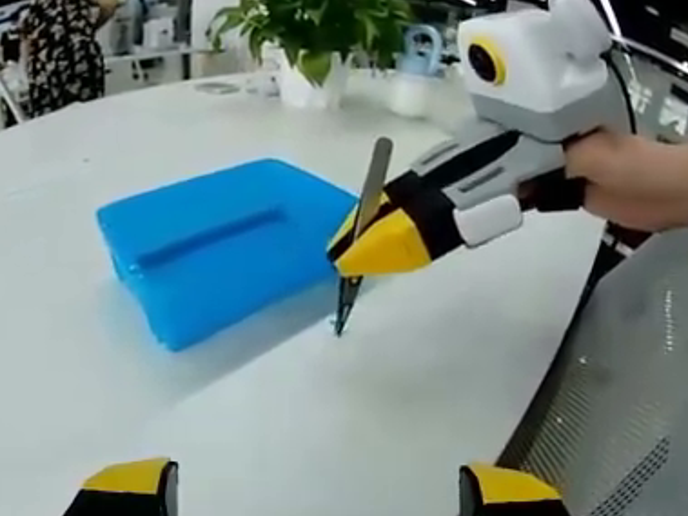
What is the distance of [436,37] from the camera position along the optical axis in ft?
2.207

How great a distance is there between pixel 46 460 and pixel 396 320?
0.782ft

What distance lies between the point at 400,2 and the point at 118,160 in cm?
58.4

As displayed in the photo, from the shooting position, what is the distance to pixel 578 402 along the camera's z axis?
213 millimetres

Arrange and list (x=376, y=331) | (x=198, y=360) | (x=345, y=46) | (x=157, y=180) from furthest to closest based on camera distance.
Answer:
(x=345, y=46) > (x=157, y=180) > (x=376, y=331) > (x=198, y=360)

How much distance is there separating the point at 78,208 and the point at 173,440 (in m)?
0.311

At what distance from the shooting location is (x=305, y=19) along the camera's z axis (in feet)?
1.913

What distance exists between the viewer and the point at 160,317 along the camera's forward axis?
0.193 meters

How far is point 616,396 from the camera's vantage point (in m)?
0.195

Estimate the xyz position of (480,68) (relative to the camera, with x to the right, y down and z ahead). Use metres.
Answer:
(0.073, -0.101, 0.177)

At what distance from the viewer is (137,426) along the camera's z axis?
167 mm

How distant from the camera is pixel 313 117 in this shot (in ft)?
2.280

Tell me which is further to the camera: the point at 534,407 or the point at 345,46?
the point at 345,46

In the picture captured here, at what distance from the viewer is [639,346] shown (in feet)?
0.684

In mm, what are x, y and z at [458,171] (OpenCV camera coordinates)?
(67, -51, 213)

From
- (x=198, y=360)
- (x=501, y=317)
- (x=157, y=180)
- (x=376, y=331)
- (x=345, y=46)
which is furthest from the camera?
(x=345, y=46)

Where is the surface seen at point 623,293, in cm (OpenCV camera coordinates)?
(24.8, 2.7, 27.2)

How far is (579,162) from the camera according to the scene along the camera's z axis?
0.169 m

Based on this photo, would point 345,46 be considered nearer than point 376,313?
No

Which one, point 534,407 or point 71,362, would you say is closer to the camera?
point 71,362

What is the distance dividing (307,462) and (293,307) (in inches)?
4.49

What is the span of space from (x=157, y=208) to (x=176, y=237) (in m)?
0.032

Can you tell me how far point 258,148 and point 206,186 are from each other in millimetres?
247
